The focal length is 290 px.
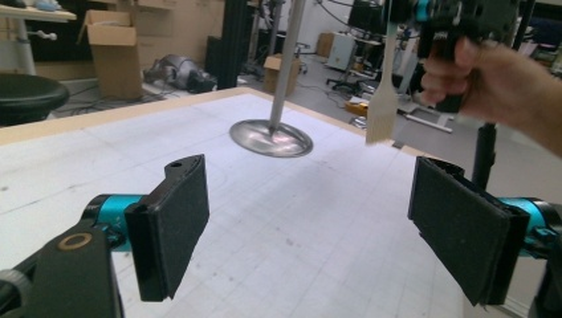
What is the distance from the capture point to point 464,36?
25.2cm

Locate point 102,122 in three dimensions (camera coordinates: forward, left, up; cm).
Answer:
(45.7, 28.3, 5.6)

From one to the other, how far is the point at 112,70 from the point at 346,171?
203.3cm

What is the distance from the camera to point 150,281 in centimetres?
6.9

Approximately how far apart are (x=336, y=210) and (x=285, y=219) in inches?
2.82

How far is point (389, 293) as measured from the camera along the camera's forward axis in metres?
0.26

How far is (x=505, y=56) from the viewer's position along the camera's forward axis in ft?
0.83

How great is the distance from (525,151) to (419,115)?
1.16 metres

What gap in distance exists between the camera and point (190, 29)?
9.258 ft

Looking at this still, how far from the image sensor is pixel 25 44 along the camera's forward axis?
1.46m

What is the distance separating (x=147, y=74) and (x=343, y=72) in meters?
2.78

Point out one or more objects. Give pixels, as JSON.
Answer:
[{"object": "spatula", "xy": [383, 100]}]

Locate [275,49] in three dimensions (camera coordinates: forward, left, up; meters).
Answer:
(3.655, 0.058, 1.379)

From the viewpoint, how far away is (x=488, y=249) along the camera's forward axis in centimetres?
6.5

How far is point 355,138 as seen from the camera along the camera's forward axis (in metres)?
0.59

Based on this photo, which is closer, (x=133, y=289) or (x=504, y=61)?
(x=133, y=289)

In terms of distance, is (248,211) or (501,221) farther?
(248,211)

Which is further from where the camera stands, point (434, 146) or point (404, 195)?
point (434, 146)
